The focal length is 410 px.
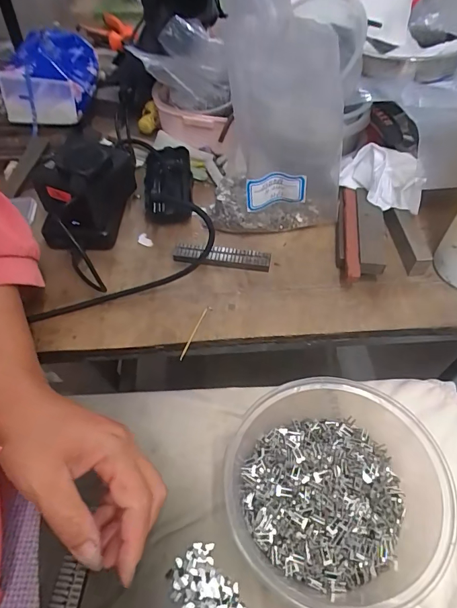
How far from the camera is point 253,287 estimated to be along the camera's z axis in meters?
0.404

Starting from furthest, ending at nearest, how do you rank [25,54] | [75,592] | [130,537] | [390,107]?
1. [25,54]
2. [390,107]
3. [75,592]
4. [130,537]

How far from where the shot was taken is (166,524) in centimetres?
30.5

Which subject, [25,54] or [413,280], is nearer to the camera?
[413,280]

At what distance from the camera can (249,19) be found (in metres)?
0.462

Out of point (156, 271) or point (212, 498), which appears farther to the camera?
point (156, 271)

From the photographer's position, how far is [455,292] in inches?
15.68

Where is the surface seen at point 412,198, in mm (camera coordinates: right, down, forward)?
(192, -111, 426)

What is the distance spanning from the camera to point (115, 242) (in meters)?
0.437

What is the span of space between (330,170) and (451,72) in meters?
0.150

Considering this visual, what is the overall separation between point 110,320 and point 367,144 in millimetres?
316

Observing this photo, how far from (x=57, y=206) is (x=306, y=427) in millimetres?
314

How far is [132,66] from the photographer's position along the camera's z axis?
1.664ft

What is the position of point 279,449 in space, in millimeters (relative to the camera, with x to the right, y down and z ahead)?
(37, 106, 296)

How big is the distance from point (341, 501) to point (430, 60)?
397mm

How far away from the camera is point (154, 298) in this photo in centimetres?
39.4

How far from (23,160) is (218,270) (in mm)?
276

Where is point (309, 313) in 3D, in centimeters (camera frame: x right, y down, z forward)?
(7.6, 0.9, 38.4)

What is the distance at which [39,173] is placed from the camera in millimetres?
403

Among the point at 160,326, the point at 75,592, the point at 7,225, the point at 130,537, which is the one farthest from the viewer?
the point at 160,326

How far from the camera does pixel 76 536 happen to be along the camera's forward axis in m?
0.227

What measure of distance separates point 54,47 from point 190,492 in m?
0.529
